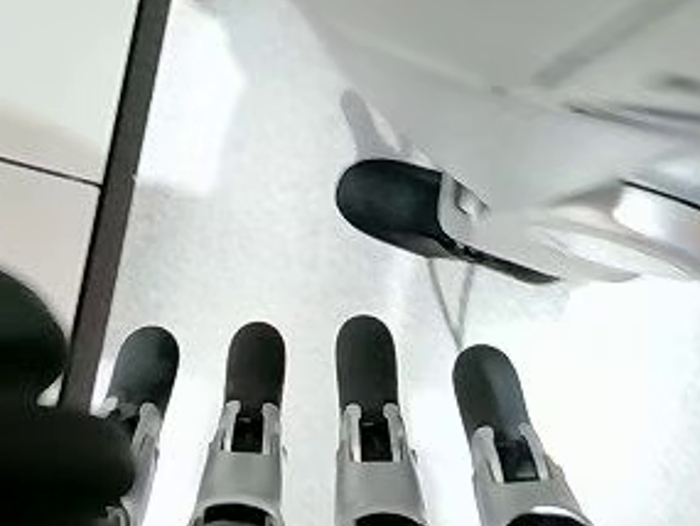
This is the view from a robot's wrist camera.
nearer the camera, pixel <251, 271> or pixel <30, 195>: pixel <30, 195>
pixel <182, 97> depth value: 0.612 m
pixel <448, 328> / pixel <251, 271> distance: 0.166 m
